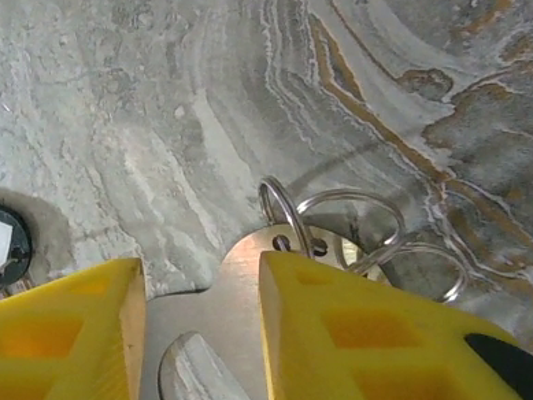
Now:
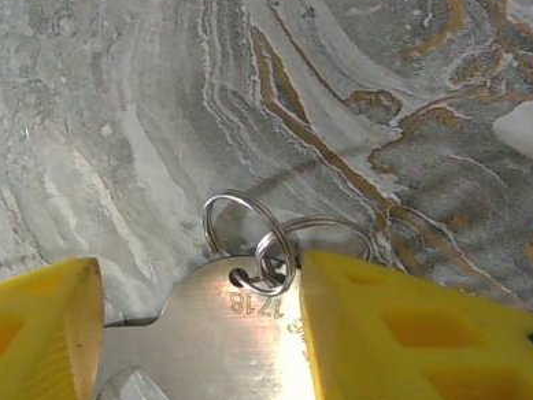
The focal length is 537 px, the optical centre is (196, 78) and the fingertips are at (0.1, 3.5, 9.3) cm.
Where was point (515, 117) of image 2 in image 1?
out of view
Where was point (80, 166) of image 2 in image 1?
[156, 145]
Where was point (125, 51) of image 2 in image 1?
[195, 40]
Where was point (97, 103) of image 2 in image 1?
[172, 88]
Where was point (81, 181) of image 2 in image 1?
[157, 159]
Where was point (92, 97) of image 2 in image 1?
[167, 83]
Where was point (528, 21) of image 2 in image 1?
out of view
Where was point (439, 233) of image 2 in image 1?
[495, 206]
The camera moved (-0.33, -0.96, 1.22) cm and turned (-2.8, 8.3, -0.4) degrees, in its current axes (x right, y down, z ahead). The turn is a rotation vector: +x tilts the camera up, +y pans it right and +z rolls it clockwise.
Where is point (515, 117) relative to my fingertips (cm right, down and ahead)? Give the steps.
Match in image 1: out of view, so can't triangulate
Estimated depth: about 9.9 cm
Right of the camera = (x - centre x) * depth / focal length = (515 - 196) * 9.9 / 537 = 5.9 cm
Down from the camera = (y - centre y) * depth / focal length = (117 - 78) * 9.9 / 537 = 0.7 cm
Offset = (right, down, depth) - fingertips = (5.9, 0.7, 9.9) - (0.1, 3.5, 9.3) = (5.8, -2.8, 0.6) cm
Would closing now pinch that exact spot? no
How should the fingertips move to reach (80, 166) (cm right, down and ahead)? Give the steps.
Match in image 1: (156, 145)
Lens distortion: small
With the camera's turn undone = (156, 145) rotated by (2.8, -8.3, 0.4) degrees = (76, 119)
Shift in y = 119 - 166 = -47 px
Pixels from centre = 119 - 78 = 41 px
Depth = (focal length * move down - pixels from centre * move ahead) / shift = (537 * (-0.96) - 41 * 1.22) / (-47) = (-515.52 - 50.02) / (-47) = -565.54 / (-47) = 12.0 cm
Right of the camera = (x - centre x) * depth / focal length = (80 - 196) * 12.0 / 537 = -2.6 cm
Down from the camera = (y - centre y) * depth / focal length = (166 - 78) * 12.0 / 537 = 2.0 cm
Offset = (right, down, depth) - fingertips = (-2.6, 2.0, 12.0) - (0.1, 3.5, 9.3) = (-2.7, -1.5, 2.7) cm
Would closing now pinch that exact spot? no
